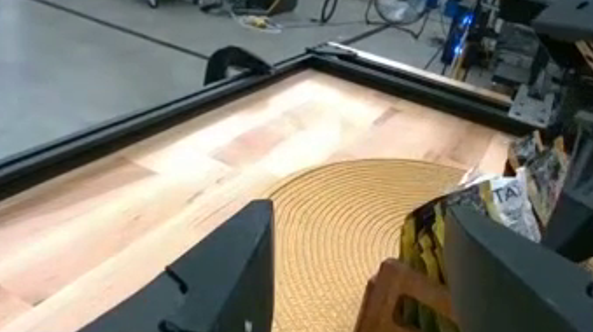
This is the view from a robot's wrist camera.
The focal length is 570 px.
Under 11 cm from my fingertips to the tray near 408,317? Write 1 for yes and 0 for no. 0
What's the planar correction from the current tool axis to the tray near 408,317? right by 3.5 cm, down by 12.6 cm
